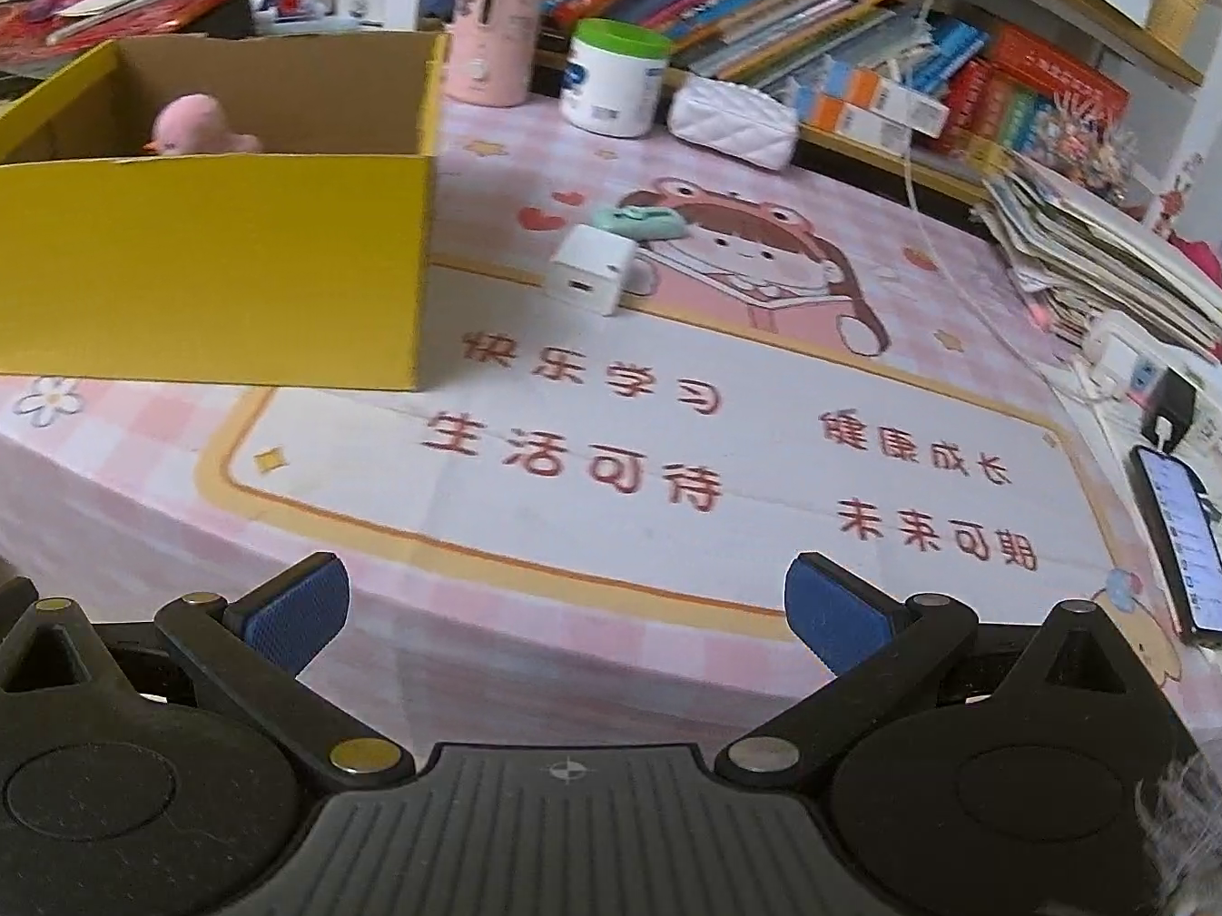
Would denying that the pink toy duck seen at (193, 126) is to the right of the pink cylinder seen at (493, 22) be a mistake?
no

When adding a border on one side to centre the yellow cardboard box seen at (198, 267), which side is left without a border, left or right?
right

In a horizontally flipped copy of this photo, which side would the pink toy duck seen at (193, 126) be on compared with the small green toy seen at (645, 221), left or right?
right

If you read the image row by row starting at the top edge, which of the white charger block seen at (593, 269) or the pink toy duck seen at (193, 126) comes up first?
the pink toy duck

